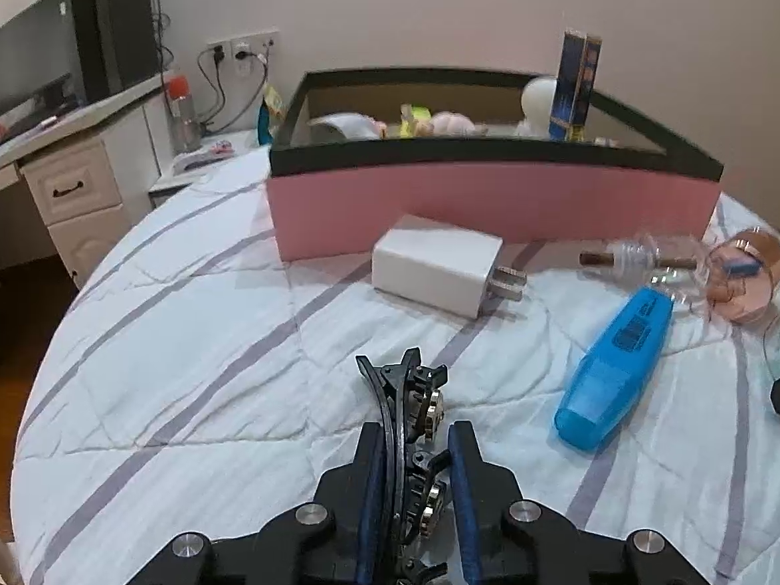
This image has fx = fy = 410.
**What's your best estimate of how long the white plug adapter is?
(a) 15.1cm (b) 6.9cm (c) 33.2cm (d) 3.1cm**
b

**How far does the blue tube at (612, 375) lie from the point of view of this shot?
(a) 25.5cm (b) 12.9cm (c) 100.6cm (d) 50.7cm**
b

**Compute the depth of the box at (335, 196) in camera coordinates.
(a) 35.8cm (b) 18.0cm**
b

